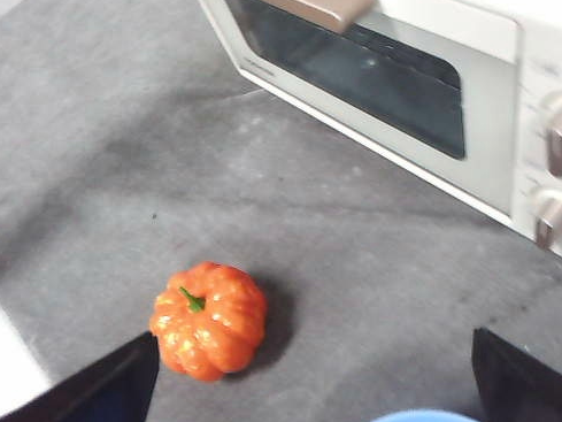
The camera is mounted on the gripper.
> More than 66cm between the camera and point (284, 347)? Return a boolean.
false
> What distance separates point (95, 29) from point (338, 381)?
54cm or so.
> Need to know the nearer one: point (47, 312) or point (152, 406).
Point (152, 406) is closer to the camera.
> How far from point (278, 175) is point (47, 312)?
It comes to 23cm.
> please estimate depth for point (278, 175)
Depth: 46cm.
> Estimate the distance that separates point (306, 75) and point (152, 406).
They're about 28cm apart.
